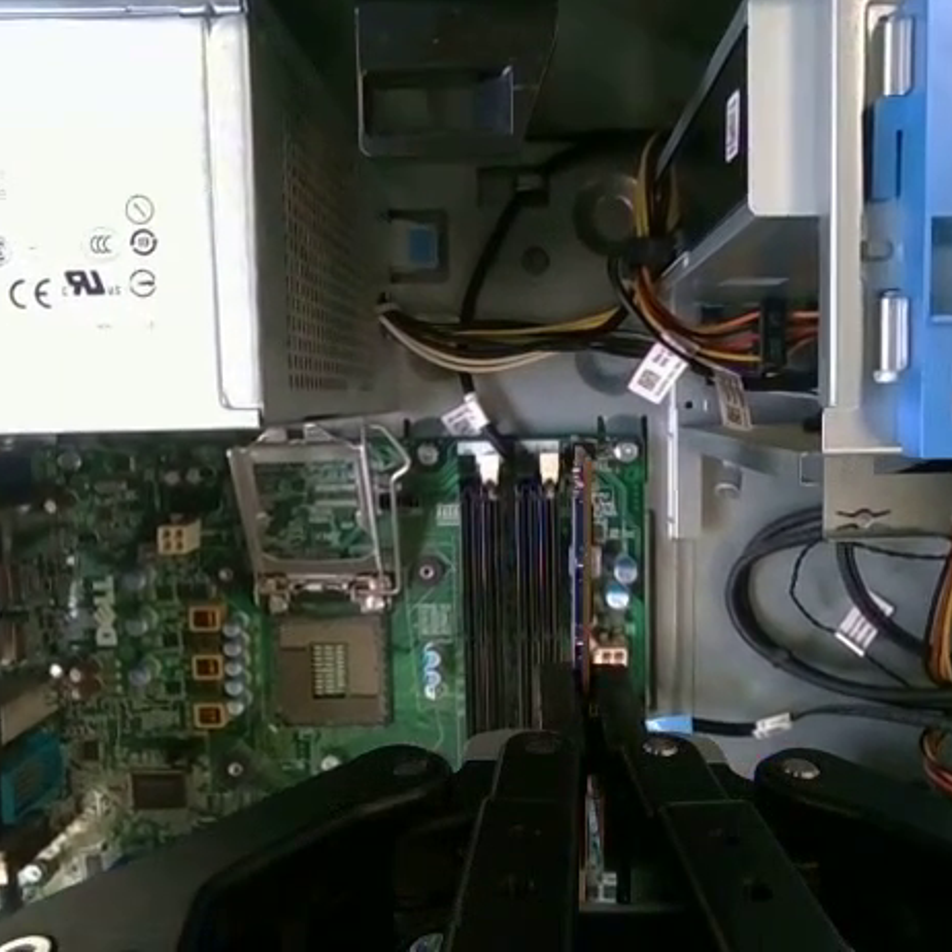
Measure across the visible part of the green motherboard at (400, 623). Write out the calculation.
True size ≈ 22.5 cm
Edges: (52, 668), (645, 592)
Size in pixels = sqrt((645 - 52)^2 + (668 - 592)^2) = 598 px
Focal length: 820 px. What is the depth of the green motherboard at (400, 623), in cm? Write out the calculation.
Depth = focal length * true size / size in pixels = 820 * 22.5 / 598 = 30.9 cm
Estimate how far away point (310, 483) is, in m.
0.299
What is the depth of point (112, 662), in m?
0.305
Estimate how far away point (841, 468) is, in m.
0.255
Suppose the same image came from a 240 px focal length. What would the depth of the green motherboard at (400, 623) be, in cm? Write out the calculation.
Depth = focal length * true size / size in pixels = 240 * 22.5 / 598 = 9.0 cm
